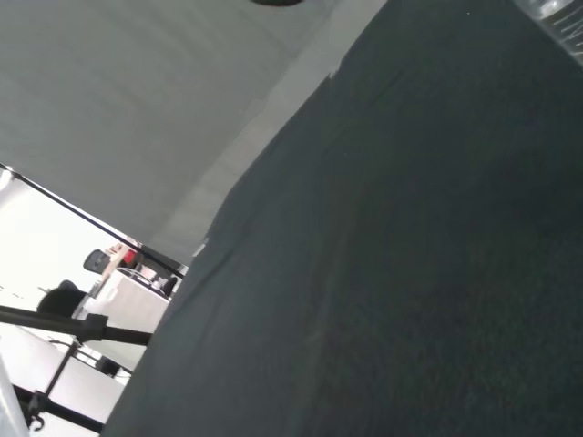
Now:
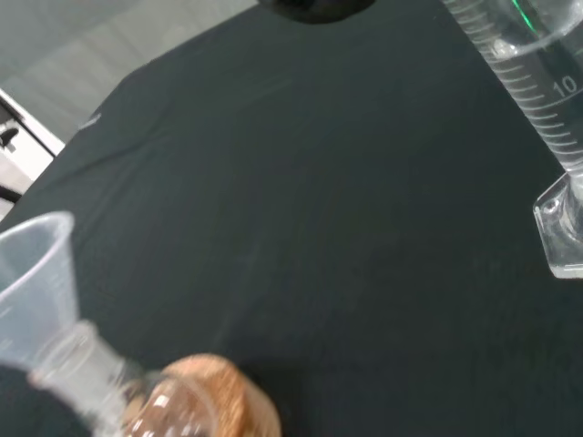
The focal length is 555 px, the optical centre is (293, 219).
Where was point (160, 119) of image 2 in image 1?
[248, 223]
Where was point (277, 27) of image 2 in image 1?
[335, 98]
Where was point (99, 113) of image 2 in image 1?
[207, 237]
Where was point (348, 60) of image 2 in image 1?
[395, 96]
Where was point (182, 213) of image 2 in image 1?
[262, 308]
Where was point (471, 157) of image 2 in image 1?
[531, 134]
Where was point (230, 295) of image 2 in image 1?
[302, 386]
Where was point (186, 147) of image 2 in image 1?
[266, 241]
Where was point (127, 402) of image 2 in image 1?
out of view
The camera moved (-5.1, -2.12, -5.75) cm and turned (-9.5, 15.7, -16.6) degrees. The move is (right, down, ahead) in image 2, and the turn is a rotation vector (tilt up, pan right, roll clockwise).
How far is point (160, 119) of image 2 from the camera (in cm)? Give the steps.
Match in image 1: (248, 223)
Lens distortion: small
Without the rotation = (248, 223) rotated by (9.5, -15.7, 16.6) degrees = (102, 91)
Parallax in x = 102 - 160 = -58 px
Pixels from centre = 102 - 293 = -191 px
Depth = (focal length × move right - pixels from centre × move ahead) / parallax = (555 × (-5.1) - (-191) × (-5.75)) / (-58) = (-2830.5 - 1098.25) / (-58) = -3928.75 / (-58) = 67.7 cm
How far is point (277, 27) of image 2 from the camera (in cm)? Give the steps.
Match in image 1: (335, 98)
Lens distortion: small
Without the rotation = (335, 98) rotated by (9.5, -15.7, 16.6) degrees = (231, -8)
Parallax in x = 231 - 277 = -46 px
Pixels from centre = 231 - 293 = -62 px
Depth = (focal length × move right - pixels from centre × move ahead) / parallax = (555 × (-5.1) - (-62) × (-5.75)) / (-46) = (-2830.5 - 356.5) / (-46) = -3187 / (-46) = 69.3 cm
